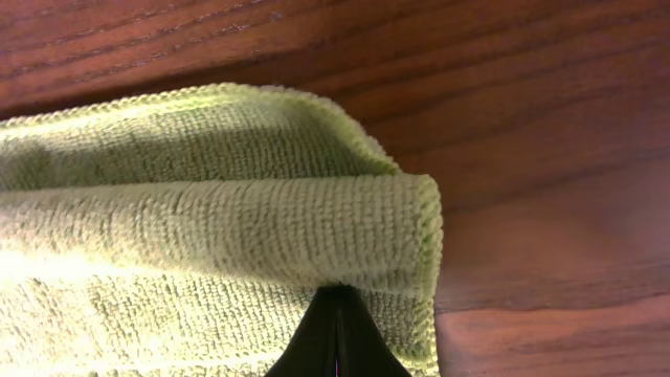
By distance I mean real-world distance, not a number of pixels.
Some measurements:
From the point at [205, 93] to the point at [153, 334] it is 0.074 meters.
The z-distance from the camera to the point at [50, 115] is 0.093 meters.
The real-world distance between the point at [283, 212] and the point at [386, 317] is approximately 0.039 meters.
